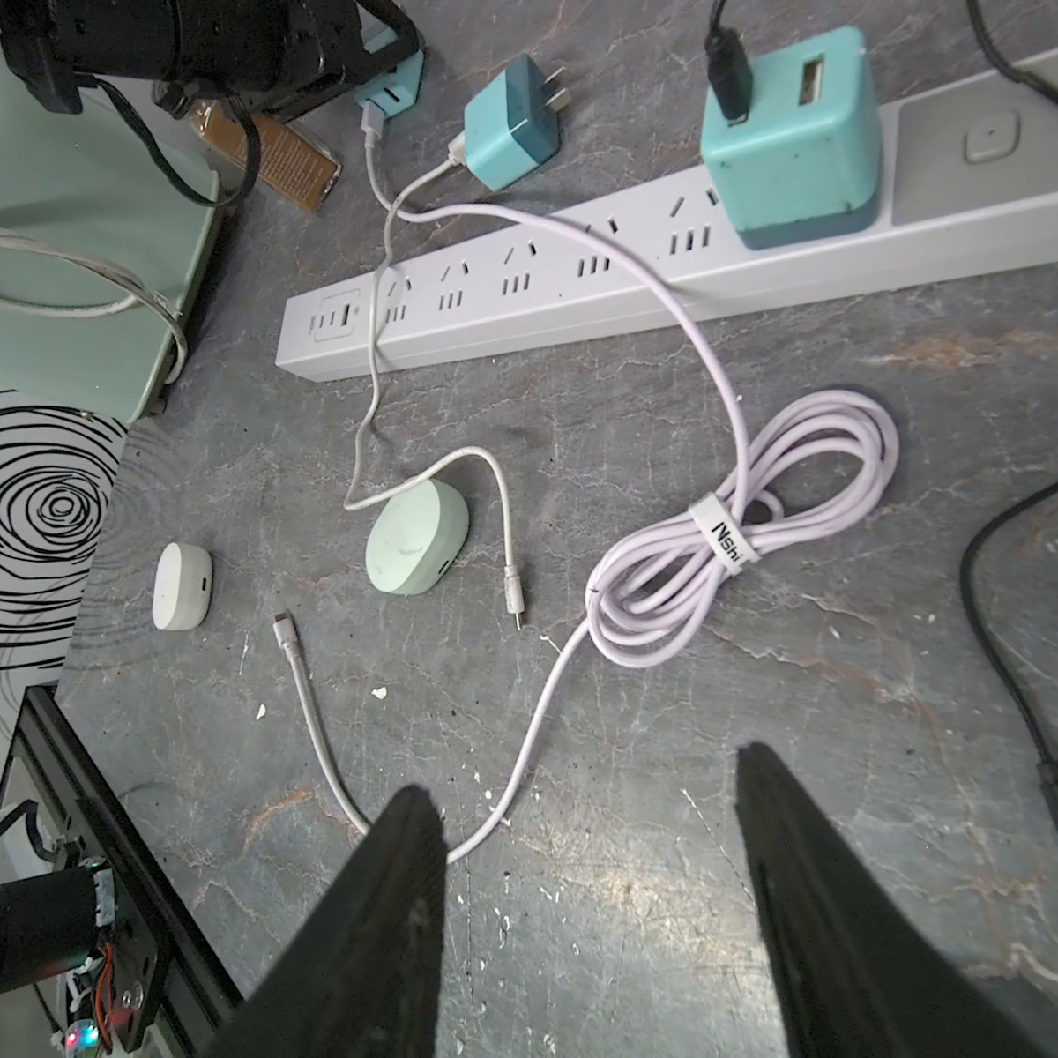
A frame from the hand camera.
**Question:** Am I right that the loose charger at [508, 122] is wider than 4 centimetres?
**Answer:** Yes.

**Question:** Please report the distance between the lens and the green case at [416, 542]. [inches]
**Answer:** 11.8 inches.

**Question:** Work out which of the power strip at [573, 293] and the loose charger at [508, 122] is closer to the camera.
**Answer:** The power strip.

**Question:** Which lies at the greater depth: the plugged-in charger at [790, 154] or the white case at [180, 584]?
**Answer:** The white case.

